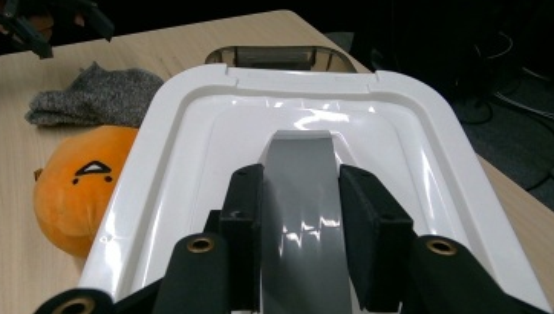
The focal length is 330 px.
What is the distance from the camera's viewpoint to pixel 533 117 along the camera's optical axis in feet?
5.83

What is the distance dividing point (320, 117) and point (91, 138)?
0.763 feet

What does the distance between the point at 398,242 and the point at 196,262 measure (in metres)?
0.04

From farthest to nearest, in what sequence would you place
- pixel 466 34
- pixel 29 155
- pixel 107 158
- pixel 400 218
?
pixel 466 34, pixel 29 155, pixel 107 158, pixel 400 218

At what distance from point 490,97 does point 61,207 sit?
2.06 meters

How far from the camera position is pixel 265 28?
0.72 meters

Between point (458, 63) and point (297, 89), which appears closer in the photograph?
point (297, 89)

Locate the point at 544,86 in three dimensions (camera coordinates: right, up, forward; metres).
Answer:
(1.580, 0.416, 2.012)

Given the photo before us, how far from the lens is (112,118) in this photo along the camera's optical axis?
17.24 inches

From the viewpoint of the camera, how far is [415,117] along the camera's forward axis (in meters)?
0.20

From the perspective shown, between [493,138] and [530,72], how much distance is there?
83.3 cm

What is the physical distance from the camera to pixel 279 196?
0.10 metres

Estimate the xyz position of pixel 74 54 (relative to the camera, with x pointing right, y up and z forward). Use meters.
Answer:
(-0.363, 0.183, 0.587)

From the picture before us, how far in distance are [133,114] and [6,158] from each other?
16.3cm

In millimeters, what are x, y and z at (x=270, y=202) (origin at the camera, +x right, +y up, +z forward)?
(-2, -13, 95)

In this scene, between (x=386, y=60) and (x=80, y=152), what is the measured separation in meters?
1.78

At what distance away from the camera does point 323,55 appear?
1.333ft

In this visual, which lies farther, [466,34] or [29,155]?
[466,34]

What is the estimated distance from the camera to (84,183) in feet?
0.88

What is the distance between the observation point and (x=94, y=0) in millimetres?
444

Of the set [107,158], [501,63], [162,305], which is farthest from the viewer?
[501,63]

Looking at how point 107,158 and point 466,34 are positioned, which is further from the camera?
point 466,34

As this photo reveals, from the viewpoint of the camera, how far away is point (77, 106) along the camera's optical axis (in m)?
0.43
